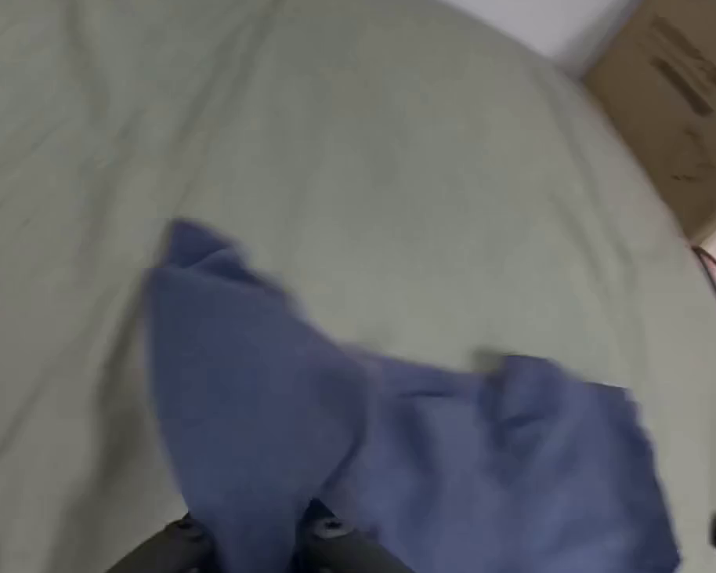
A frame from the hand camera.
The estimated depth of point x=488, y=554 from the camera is 218 mm.
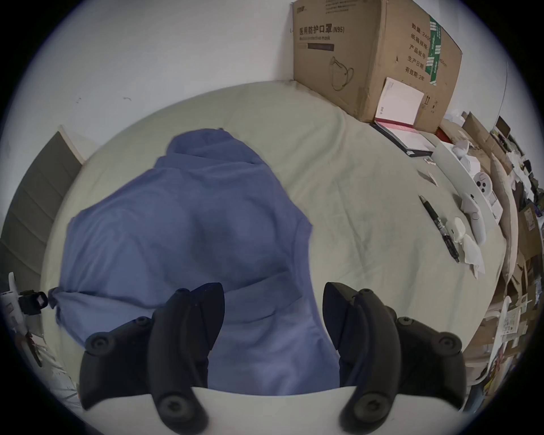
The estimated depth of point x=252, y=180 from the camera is 242 mm.
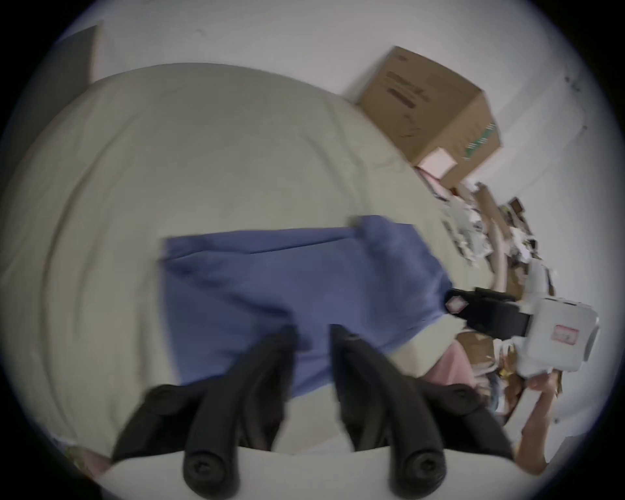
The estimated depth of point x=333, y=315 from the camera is 187 mm.
